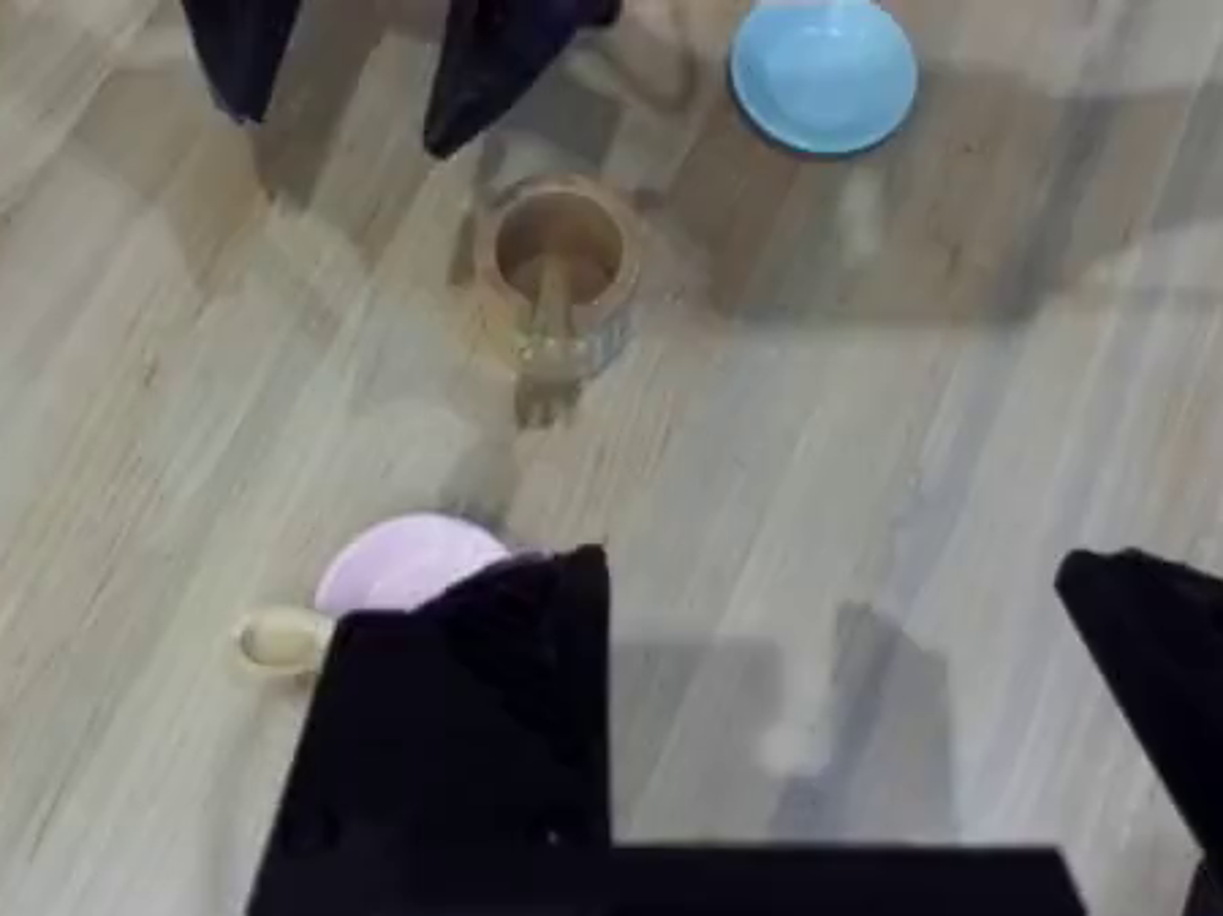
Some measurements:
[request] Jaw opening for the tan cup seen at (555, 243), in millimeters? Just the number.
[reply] 53
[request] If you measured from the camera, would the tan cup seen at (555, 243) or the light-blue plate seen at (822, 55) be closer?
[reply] tan cup
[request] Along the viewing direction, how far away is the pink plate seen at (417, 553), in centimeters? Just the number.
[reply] 36.2
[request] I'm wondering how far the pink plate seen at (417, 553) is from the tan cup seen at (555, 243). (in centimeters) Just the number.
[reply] 12.5
